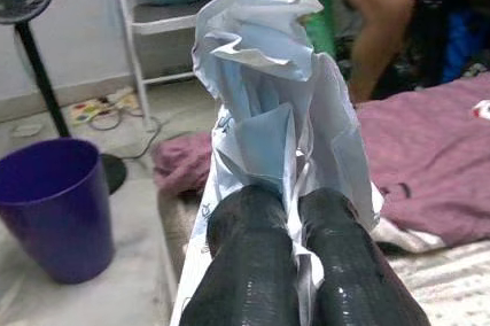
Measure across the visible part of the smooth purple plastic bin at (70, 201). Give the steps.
True size ≈ 22.4 cm
Edges: (17, 239), (103, 178)
Apparent size = √((103 - 17)² + (239 - 178)²) = 105 px
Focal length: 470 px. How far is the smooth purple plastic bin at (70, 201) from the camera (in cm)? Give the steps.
Depth = focal length × true size / apparent size = 470 × 22.4 / 105 = 100.3 cm
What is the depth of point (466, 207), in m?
0.609
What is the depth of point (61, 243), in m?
1.024
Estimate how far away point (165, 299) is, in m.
1.067
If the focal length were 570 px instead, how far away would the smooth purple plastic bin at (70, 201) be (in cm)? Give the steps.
Depth = focal length × true size / apparent size = 570 × 22.4 / 105 = 121.6 cm
